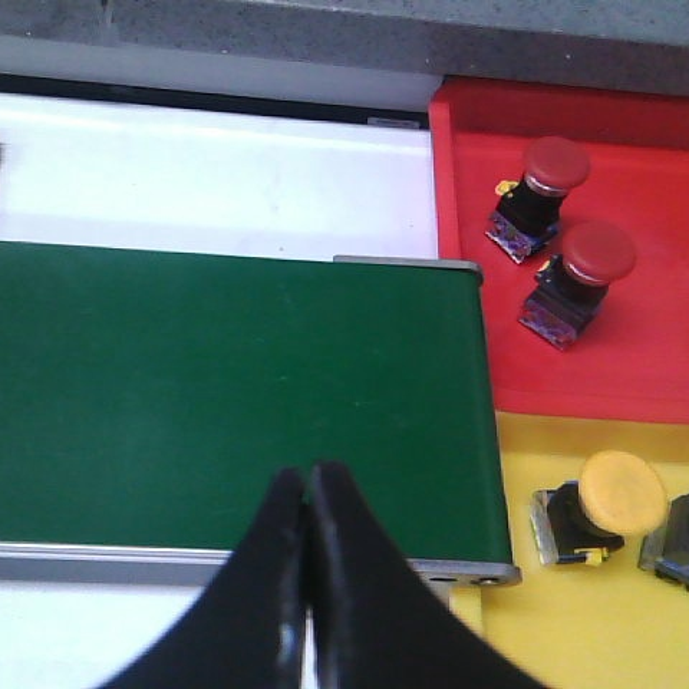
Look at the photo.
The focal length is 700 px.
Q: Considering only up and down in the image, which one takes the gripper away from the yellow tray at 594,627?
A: Up
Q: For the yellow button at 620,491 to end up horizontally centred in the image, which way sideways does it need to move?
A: Left
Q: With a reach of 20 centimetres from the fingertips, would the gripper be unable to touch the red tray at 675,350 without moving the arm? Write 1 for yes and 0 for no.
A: 1
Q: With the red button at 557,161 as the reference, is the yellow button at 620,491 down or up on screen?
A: Down
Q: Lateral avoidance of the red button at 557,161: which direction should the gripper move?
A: Left
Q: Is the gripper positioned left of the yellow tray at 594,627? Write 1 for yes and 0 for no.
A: 1
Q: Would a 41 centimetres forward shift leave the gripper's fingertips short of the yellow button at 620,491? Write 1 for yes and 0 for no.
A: 0
